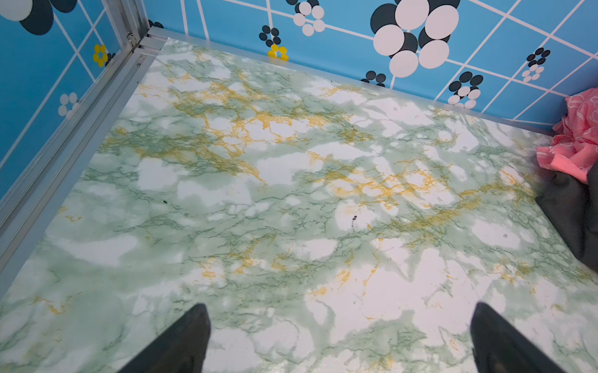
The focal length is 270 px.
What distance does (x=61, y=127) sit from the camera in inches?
16.16

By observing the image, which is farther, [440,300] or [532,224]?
[532,224]

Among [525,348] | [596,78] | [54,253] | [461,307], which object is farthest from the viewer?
[596,78]

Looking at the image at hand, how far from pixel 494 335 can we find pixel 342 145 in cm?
34.9

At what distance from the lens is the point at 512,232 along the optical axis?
0.382 metres

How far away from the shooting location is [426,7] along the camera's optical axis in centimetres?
39.1

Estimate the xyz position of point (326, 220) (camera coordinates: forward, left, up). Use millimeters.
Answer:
(349, -39, -40)

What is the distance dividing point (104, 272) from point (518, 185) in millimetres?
599

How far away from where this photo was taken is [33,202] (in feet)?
1.080

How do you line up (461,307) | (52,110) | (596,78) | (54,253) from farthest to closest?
(596,78)
(52,110)
(461,307)
(54,253)

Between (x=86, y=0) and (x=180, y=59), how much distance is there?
12.7cm

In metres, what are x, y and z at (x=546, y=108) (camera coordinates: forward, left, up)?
(0.509, -0.551, 0.160)

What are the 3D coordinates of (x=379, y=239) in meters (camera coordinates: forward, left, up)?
(0.346, -0.109, -0.065)

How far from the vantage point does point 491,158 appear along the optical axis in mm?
448

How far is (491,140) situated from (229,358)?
1.755 ft

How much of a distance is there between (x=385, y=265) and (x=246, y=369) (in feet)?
0.592

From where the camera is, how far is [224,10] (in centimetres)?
44.5

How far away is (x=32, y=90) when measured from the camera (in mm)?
360

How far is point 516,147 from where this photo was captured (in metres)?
0.473

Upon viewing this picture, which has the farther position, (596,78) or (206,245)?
(596,78)

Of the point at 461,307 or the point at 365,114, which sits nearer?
the point at 461,307

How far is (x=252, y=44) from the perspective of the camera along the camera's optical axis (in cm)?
48.7

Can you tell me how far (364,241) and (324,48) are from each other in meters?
0.334
